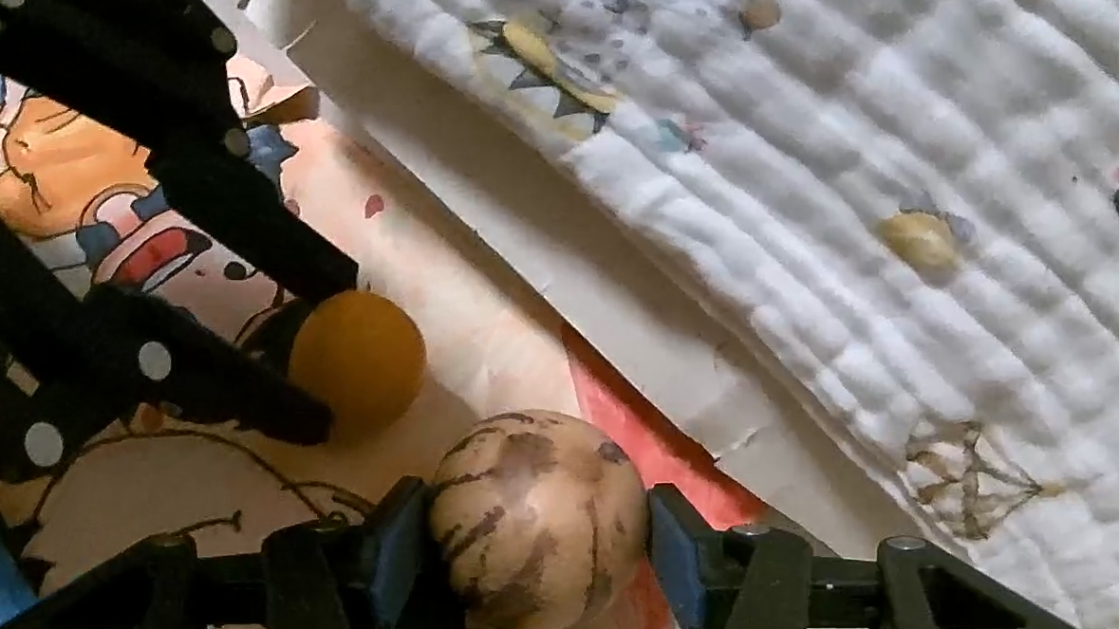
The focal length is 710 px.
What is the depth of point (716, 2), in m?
0.123
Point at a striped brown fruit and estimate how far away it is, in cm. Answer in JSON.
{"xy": [539, 508], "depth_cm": 12.9}
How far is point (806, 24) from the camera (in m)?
0.116
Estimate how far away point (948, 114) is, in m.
0.108
